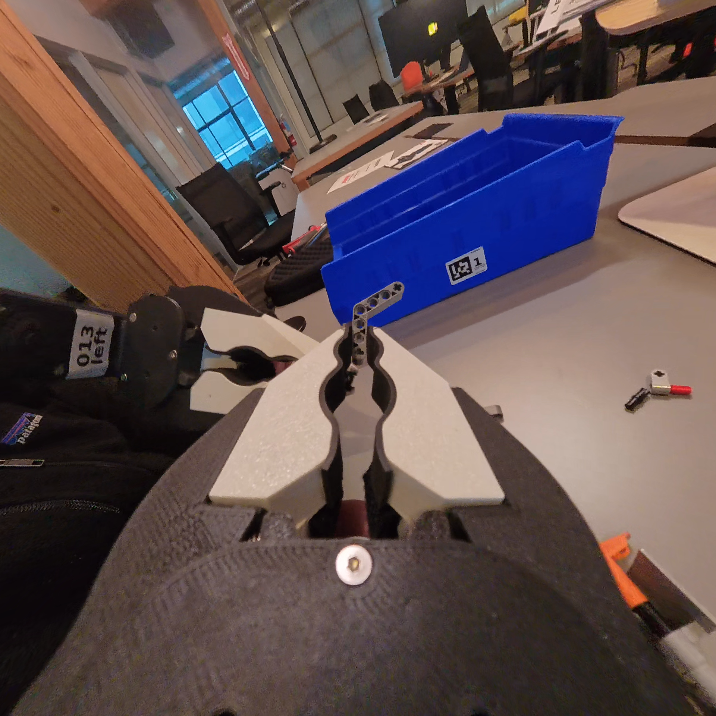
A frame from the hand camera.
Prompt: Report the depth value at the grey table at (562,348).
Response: ~24.0 centimeters

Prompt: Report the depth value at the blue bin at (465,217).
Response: ~28.3 centimeters

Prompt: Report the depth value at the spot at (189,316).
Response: ~19.1 centimeters

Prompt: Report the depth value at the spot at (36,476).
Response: ~23.3 centimeters

